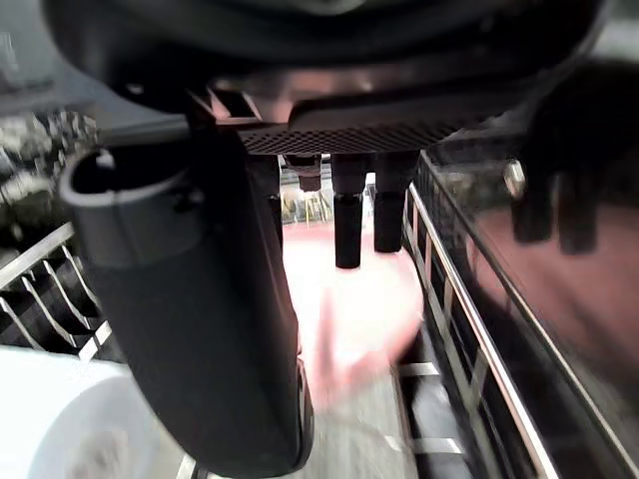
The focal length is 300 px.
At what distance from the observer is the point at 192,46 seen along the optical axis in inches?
1.69

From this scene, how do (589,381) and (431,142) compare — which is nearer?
(431,142)

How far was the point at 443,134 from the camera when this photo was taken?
0.241 ft

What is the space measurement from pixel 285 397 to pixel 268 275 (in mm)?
30

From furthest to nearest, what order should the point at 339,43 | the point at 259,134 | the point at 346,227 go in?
the point at 346,227 > the point at 259,134 > the point at 339,43

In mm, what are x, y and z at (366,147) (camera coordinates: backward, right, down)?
(-81, 11, -26)

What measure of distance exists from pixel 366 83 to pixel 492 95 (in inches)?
0.94

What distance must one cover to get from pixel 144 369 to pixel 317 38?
64mm

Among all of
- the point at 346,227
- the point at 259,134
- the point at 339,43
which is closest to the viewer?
the point at 339,43

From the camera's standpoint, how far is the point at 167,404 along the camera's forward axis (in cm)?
6.1

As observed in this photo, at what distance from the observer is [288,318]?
70 mm

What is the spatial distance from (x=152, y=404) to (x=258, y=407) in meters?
0.021

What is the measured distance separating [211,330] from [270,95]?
0.043m

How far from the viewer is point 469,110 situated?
0.059 m

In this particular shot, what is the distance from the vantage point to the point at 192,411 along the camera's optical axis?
6.2 centimetres

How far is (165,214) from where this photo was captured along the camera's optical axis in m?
0.045

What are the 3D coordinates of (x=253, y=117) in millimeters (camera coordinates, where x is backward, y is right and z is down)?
(-57, -14, -24)

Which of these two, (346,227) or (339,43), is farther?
(346,227)

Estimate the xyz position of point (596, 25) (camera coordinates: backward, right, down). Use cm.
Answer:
(-4.3, 4.1, -3.3)

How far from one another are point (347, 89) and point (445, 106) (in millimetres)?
20

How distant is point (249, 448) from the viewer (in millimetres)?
71

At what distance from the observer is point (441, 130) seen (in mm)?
70
